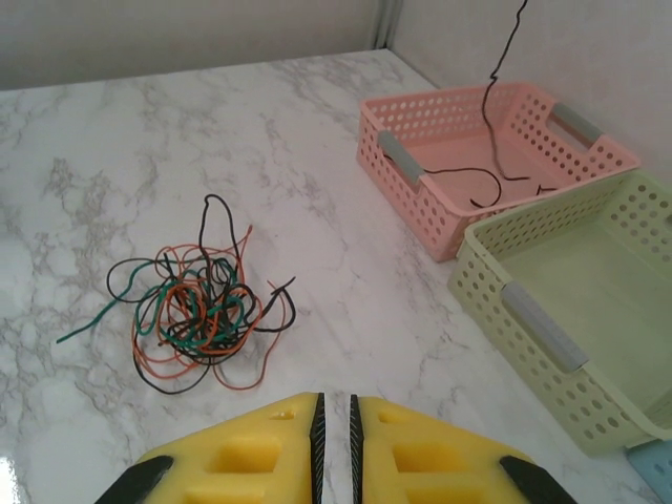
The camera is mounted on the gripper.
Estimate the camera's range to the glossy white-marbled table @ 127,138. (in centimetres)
about 51.1 cm
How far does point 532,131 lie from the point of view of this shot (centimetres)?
about 60.3 cm
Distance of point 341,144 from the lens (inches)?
about 22.5 in
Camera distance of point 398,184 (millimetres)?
about 468 mm
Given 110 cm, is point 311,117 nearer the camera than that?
yes
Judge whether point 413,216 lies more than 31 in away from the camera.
no
